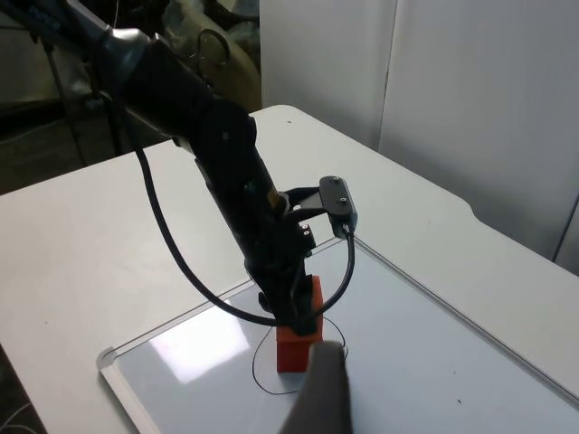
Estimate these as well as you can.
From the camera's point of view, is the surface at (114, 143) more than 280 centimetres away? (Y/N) N
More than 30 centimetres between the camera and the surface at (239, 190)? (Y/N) Y
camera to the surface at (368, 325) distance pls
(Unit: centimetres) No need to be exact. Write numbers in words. sixty-eight centimetres
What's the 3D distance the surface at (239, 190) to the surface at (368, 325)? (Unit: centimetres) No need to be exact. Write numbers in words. thirty centimetres
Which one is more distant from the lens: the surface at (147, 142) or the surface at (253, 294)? the surface at (147, 142)
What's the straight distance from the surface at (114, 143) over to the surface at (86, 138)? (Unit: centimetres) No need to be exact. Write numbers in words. thirty centimetres
